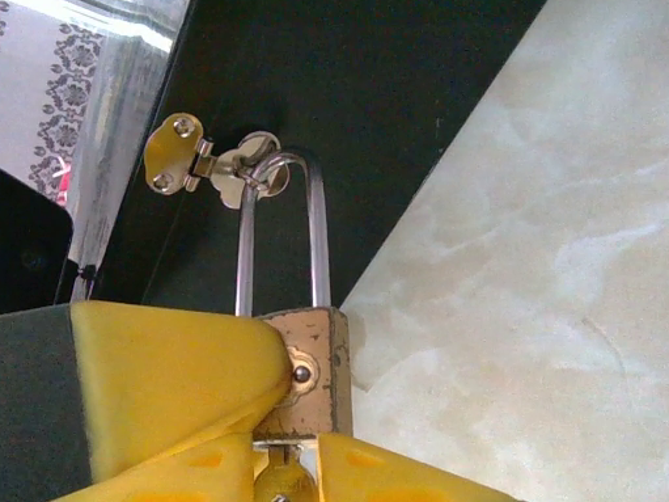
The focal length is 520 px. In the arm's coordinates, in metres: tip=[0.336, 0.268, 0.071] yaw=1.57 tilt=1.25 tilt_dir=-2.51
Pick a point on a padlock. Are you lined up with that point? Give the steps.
Padlock: at (314, 408)
Where the gripper would land if lowered vertically: (285, 458)
Error right in the picture ≈ 0.003 m
Error up in the picture ≈ 0.009 m
Picture right, in the arm's axes = (cos(yaw), sin(yaw)) = (cos(1.57), sin(1.57)) = (0.001, 1.000)
Picture up, in the arm's axes = (-sin(yaw), cos(yaw)) = (-1.000, 0.001)
Move = error right × picture right + error up × picture up = 0.003 × (0.001, 1.000) + 0.009 × (-1.000, 0.001) = (-0.009, 0.003) m
Goal = tip + move = (0.336, 0.268) + (-0.009, 0.003) = (0.327, 0.271) m
Distance to move = √((-0.009)² + 0.003²) = 0.009 m
Lined up (within 0.02 m)? 0.009 < 0.02, so yes
